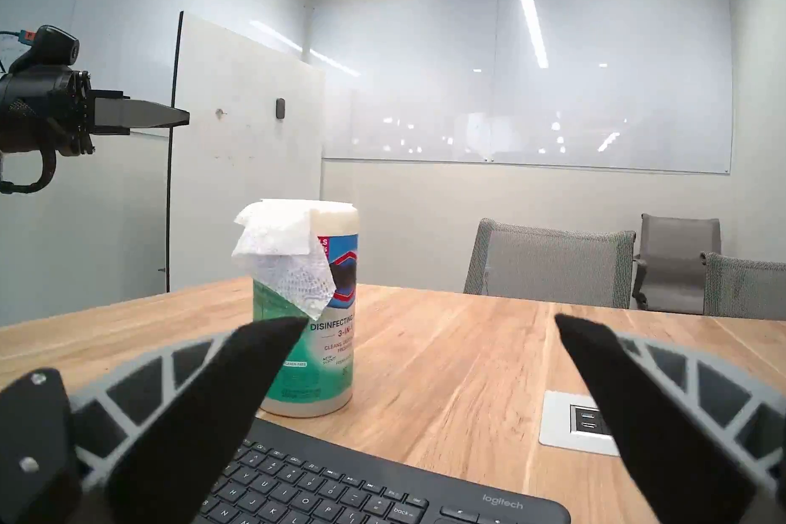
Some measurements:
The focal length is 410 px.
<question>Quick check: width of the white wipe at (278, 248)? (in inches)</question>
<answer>Something like 3 inches.</answer>
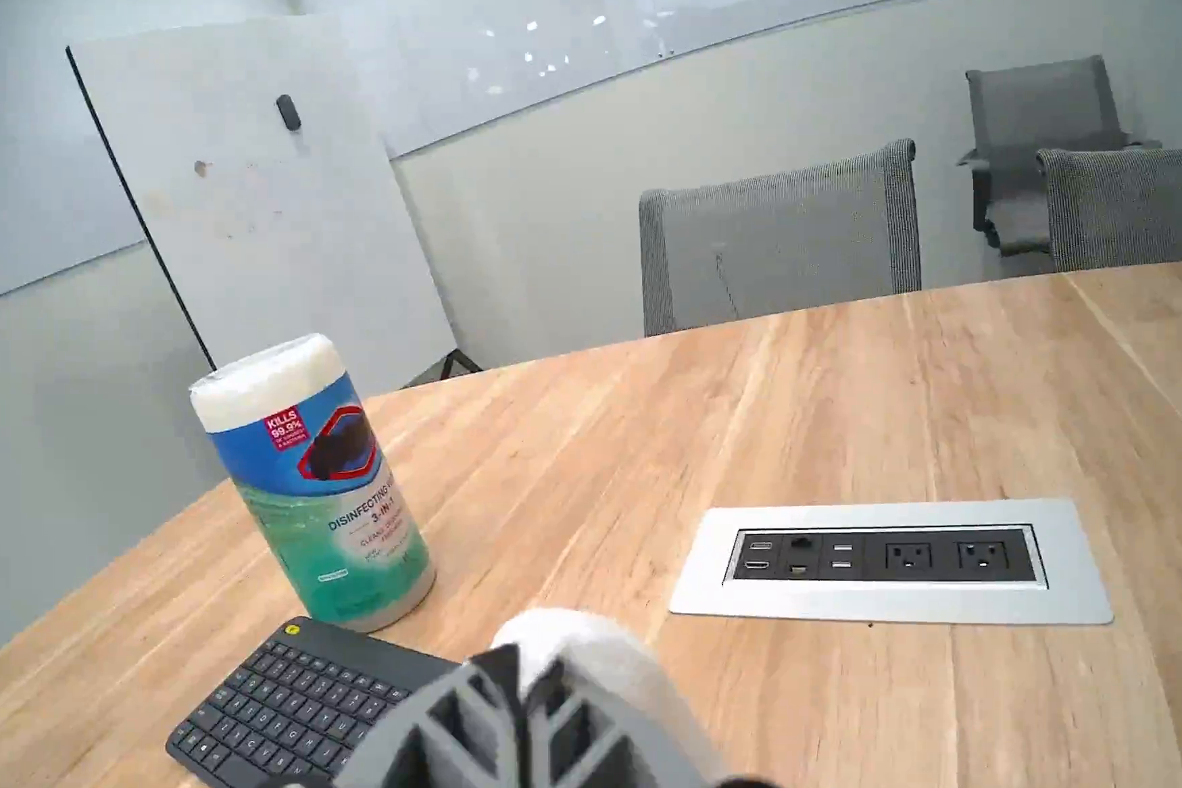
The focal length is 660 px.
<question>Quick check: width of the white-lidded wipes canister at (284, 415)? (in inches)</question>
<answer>Something like 4 inches.</answer>
